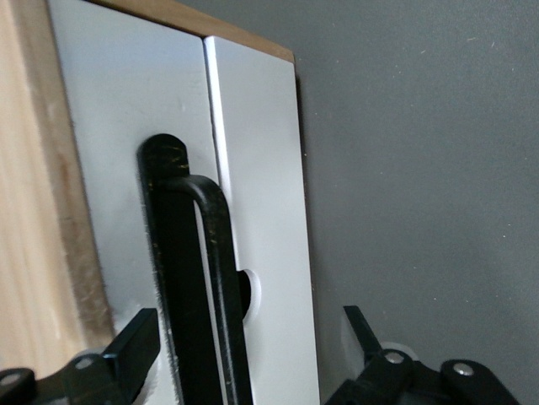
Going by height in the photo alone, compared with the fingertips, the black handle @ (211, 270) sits higher.
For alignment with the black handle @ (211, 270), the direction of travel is left.
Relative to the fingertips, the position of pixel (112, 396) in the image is lower.
